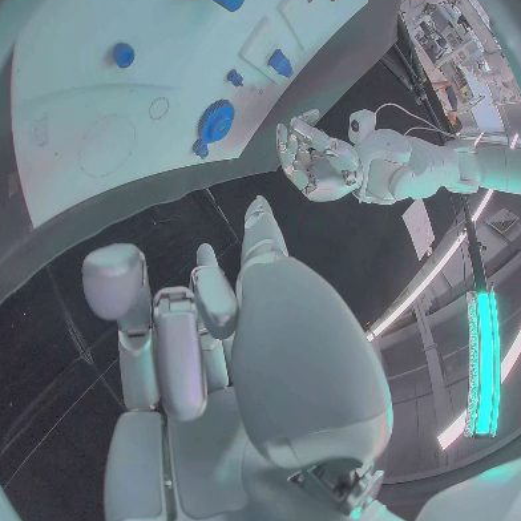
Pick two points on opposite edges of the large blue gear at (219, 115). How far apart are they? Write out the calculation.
Actual span ≈ 6.0 cm
Endpoints: (205, 143), (227, 100)
Span in pixels = √((227 - 205)² + (143 - 100)²) = 48 px
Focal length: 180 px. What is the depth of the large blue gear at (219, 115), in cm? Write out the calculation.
Depth = focal length × actual span / span in pixels = 180 × 6.0 / 48 = 22.5 cm
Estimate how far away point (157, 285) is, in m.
0.648
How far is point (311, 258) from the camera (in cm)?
106.0
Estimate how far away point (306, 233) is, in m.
1.037
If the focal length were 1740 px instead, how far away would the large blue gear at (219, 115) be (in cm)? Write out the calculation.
Depth = focal length × actual span / span in pixels = 1740 × 6.0 / 48 = 217.5 cm
